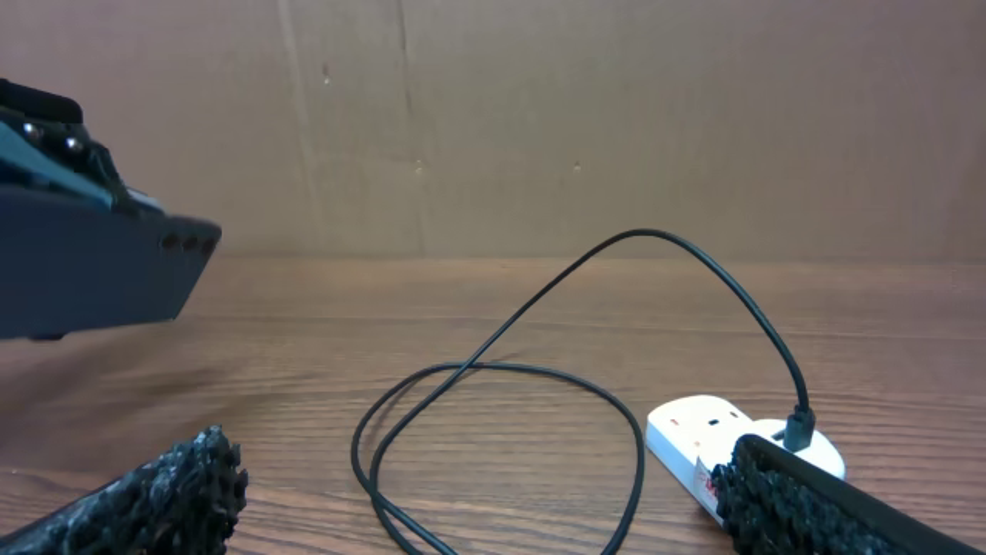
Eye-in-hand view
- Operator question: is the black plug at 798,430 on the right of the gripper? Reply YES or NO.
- YES.
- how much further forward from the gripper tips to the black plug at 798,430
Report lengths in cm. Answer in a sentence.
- The forward offset of the black plug at 798,430 from the gripper's fingertips along the tool axis is 12.5 cm.
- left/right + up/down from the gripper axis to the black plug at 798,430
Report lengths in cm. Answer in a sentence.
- The alignment correction needed for the black plug at 798,430 in the gripper frame is 15.6 cm right and 10.4 cm down.
